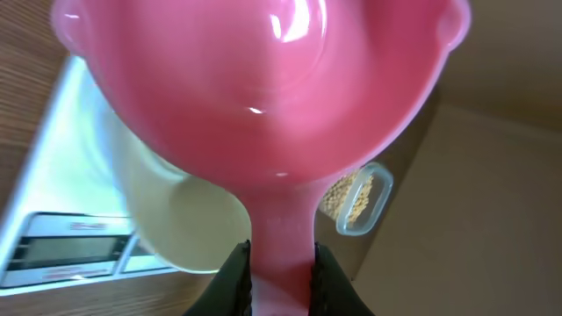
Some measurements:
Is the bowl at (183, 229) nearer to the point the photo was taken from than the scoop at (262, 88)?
No.
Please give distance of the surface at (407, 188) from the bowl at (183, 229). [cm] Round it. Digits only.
83
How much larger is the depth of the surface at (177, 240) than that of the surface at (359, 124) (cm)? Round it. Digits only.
7
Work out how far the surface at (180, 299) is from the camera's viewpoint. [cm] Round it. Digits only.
32
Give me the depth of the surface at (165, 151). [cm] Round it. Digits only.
8
